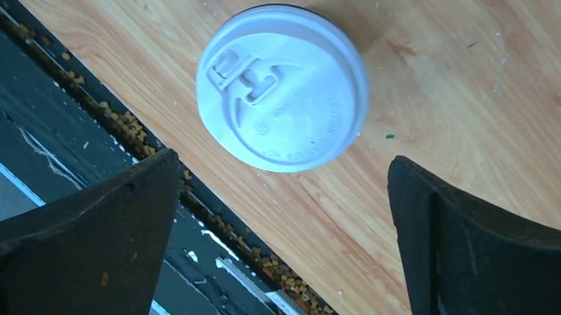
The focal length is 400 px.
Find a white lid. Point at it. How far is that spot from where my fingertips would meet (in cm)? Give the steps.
Where the fingertips would meet: at (282, 159), depth ≈ 14.9 cm
White lid: at (281, 80), depth ≈ 19.2 cm
Ahead = object depth − fingertip depth = 19.2 − 14.9 = 4.3 cm
Right of the fingertips ≈ -0.2 cm
Down from the fingertips ≈ -3.3 cm
Distance = √(ahead² + right² + down²) = √(4.3² + (-0.2)² + (-3.3)²) = 5.4 cm
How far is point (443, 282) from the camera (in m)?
0.09
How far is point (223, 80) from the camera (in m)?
0.19
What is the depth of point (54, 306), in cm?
7.3
